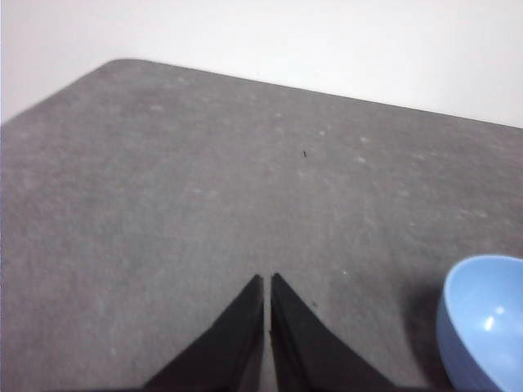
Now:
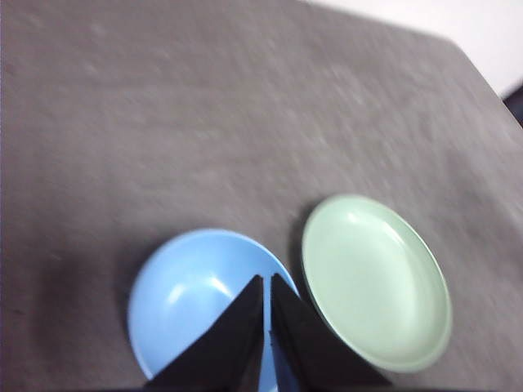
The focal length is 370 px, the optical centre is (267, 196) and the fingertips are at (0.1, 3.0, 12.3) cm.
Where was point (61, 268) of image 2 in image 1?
[350, 281]
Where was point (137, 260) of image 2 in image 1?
[419, 295]
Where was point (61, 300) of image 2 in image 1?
[351, 305]
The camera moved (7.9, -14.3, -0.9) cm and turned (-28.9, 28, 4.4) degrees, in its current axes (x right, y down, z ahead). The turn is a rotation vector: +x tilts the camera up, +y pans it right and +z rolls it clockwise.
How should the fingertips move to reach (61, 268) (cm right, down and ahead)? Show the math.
Match in image 1: (350, 281)
Lens distortion: small
With the camera's turn undone = (350, 281) rotated by (28.9, -28, -4.4) degrees = (160, 87)
Parallax in y = 87 - 268 = -181 px
Pixels from centre = 87 - 196 = -109 px
Depth = (focal length * move down - pixels from centre * move ahead) / parallax = (370 * (-14.3) - (-109) * (-0.9)) / (-181) = (-5291 - 98.1) / (-181) = -5389.1 / (-181) = 29.8 cm
Right of the camera ~ -16.4 cm
Down from the camera ~ 5.8 cm
From the fingertips = (right, down, depth) - fingertips = (-16.4, 5.8, 29.8) - (0.1, 3.0, 12.3) = (-16.5, 2.8, 17.5) cm
Between the fingers? no
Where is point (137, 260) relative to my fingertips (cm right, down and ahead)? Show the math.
Match in image 1: (419, 295)
Lens distortion: small
With the camera's turn undone = (419, 295) rotated by (28.9, -28, -4.4) degrees = (226, 96)
Parallax in y = 96 - 260 = -164 px
Pixels from centre = 96 - 196 = -100 px
Depth = (focal length * move down - pixels from centre * move ahead) / parallax = (370 * (-14.3) - (-100) * (-0.9)) / (-164) = (-5291 - 90) / (-164) = -5381 / (-164) = 32.8 cm
Right of the camera = (x - centre x) * depth / focal length = (137 - 267) * 32.8 / 370 = -11.5 cm
Down from the camera = (y - centre y) * depth / focal length = (260 - 196) * 32.8 / 370 = 5.7 cm
From the fingertips = (right, down, depth) - fingertips = (-11.5, 5.7, 32.8) - (0.1, 3.0, 12.3) = (-11.6, 2.7, 20.5) cm
Between the fingers? no
